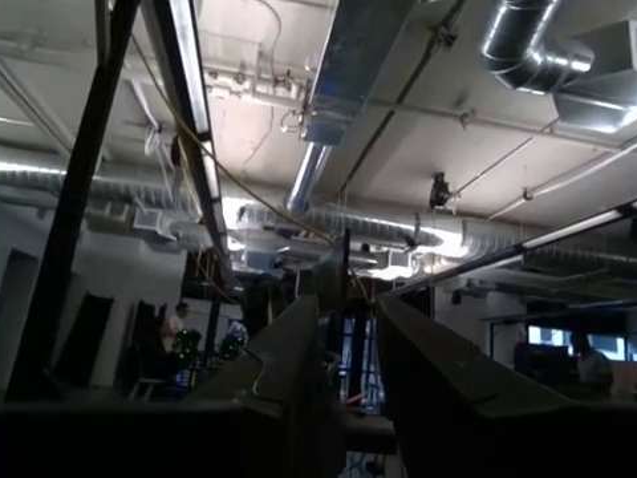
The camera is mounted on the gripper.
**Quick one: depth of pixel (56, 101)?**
338.5 cm.

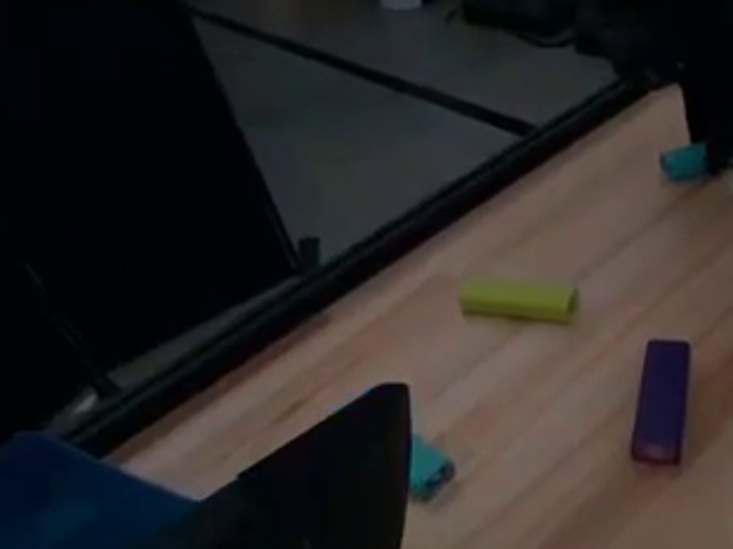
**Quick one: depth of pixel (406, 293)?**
54.3 cm.

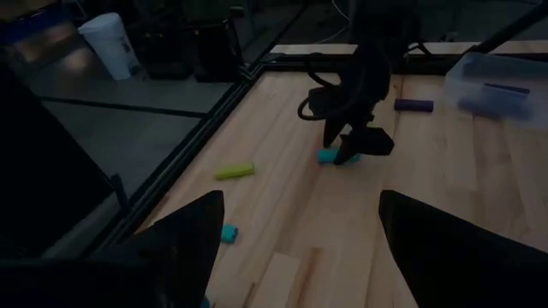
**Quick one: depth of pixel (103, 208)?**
173.5 cm.

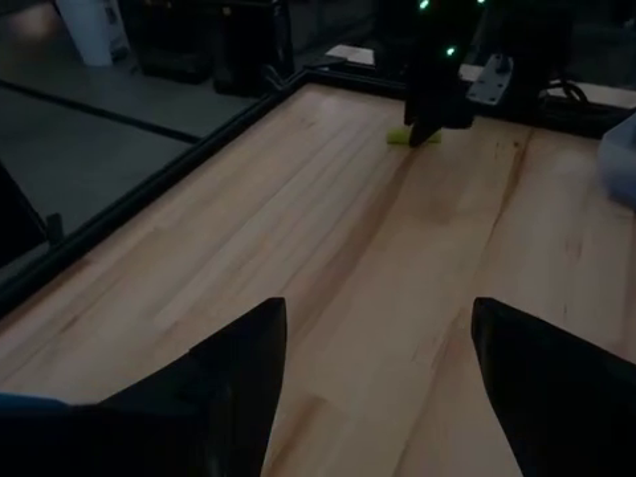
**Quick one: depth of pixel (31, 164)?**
221.2 cm.

